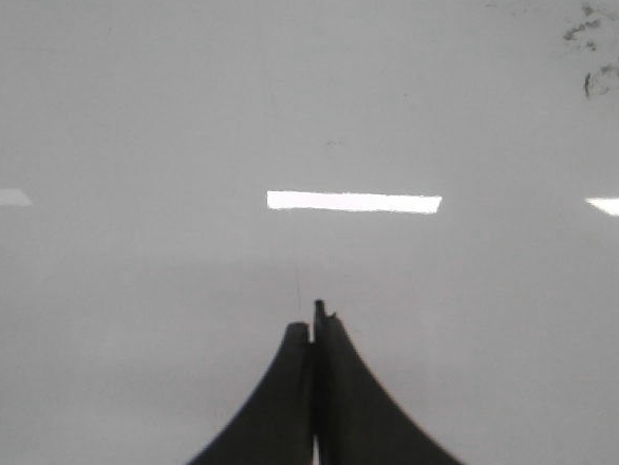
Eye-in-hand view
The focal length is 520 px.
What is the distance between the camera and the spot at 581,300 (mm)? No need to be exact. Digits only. 309
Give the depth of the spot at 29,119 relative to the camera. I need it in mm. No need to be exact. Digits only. 322
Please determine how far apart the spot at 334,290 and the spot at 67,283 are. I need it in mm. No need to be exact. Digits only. 161
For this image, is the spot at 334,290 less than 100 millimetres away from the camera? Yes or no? No
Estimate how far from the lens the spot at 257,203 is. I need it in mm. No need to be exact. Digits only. 318
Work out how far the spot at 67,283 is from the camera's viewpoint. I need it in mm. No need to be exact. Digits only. 316
